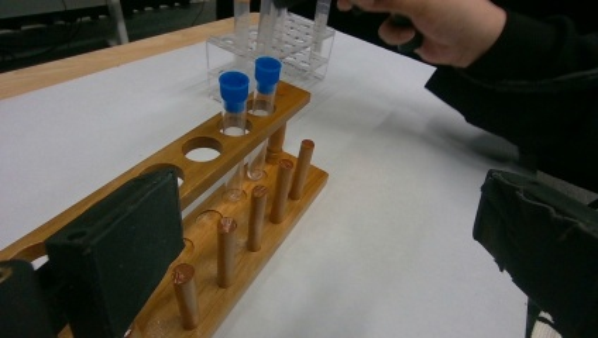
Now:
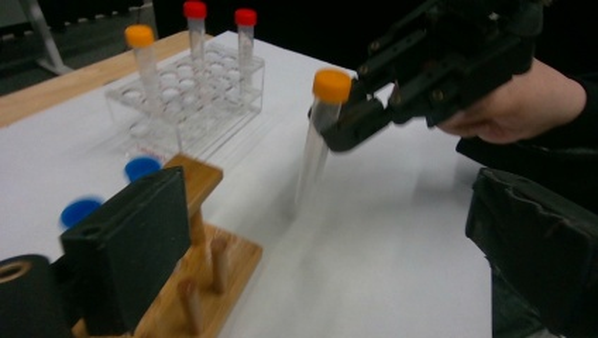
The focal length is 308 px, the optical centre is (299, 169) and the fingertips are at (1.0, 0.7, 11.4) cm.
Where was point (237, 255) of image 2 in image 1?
[309, 175]
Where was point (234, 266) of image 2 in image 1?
[306, 183]
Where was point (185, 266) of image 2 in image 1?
[265, 177]
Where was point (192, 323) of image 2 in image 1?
[275, 213]
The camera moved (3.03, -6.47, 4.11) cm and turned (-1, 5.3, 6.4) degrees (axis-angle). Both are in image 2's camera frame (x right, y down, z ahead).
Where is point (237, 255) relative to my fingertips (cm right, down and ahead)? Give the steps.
In image 1: (309, 175)
Lens distortion: small
Corrected for the turn = (309, 175) rotated by (1, -5.3, -6.4) degrees = (281, 170)
Disparity in y = 170 - 255 = -85 px
Pixels from centre = 170 - 169 = 1 px
Depth = (focal length * move down - pixels from centre * move ahead) / disparity = (308 * (-6.47) - 1 * 4.11) / (-85) = (-1992.76 - 4.11) / (-85) = -1996.87 / (-85) = 23.5 cm
Right of the camera = (x - centre x) * depth / focal length = (237 - 299) * 23.5 / 308 = -4.7 cm
Down from the camera = (y - centre y) * depth / focal length = (255 - 169) * 23.5 / 308 = 6.6 cm
From the fingertips = (right, down, depth) - fingertips = (-4.7, 6.6, 23.5) - (1.0, 0.7, 11.4) = (-5.7, 5.9, 12.1) cm
Between the fingers? no
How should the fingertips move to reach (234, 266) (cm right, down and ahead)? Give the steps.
In image 1: (306, 183)
Lens distortion: small
Corrected for the turn = (306, 183) rotated by (1, -5.3, -6.4) degrees = (279, 178)
Disparity in y = 178 - 266 = -88 px
Pixels from centre = 178 - 169 = 9 px
Depth = (focal length * move down - pixels from centre * move ahead) / disparity = (308 * (-6.47) - 9 * 4.11) / (-88) = (-1992.76 - 36.99) / (-88) = -2029.75 / (-88) = 23.1 cm
Right of the camera = (x - centre x) * depth / focal length = (234 - 299) * 23.1 / 308 = -4.9 cm
Down from the camera = (y - centre y) * depth / focal length = (266 - 169) * 23.1 / 308 = 7.3 cm
From the fingertips = (right, down, depth) - fingertips = (-4.9, 7.3, 23.1) - (1.0, 0.7, 11.4) = (-5.9, 6.6, 11.7) cm
Between the fingers? no
